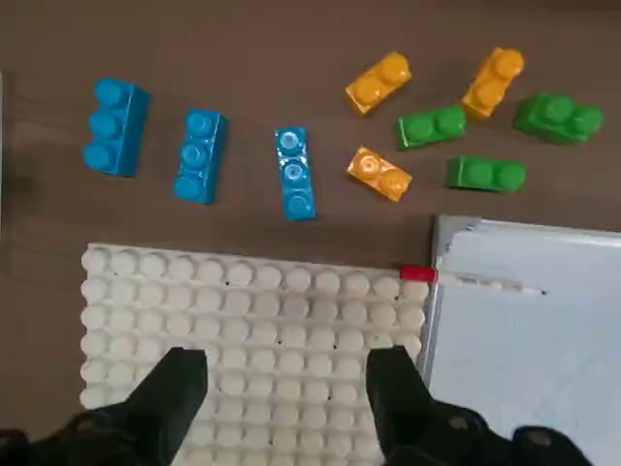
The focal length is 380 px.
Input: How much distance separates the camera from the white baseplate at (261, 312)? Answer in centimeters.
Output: around 40.8 cm
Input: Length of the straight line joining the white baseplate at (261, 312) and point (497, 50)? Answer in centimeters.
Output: around 36.2 cm
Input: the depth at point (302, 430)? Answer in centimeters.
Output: around 42.6 cm
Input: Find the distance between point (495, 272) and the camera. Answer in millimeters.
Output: around 410 mm
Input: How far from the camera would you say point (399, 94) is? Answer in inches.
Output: around 16.3 in
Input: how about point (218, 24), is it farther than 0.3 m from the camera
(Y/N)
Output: Y
